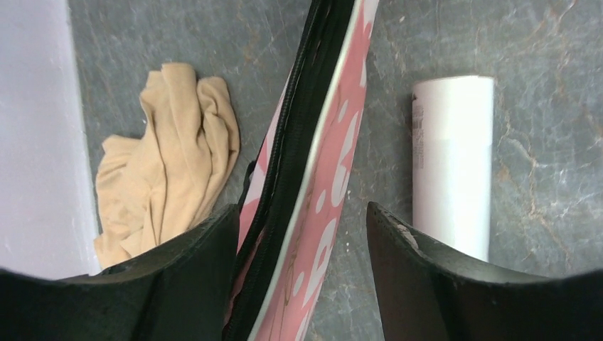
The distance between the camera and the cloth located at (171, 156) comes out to 14.6 inches.
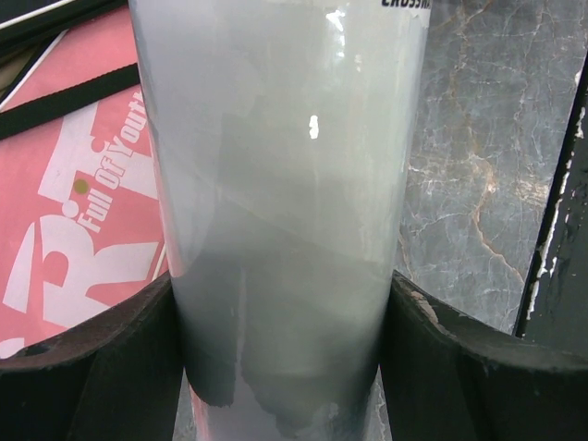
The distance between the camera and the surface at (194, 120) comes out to 3.0 inches.
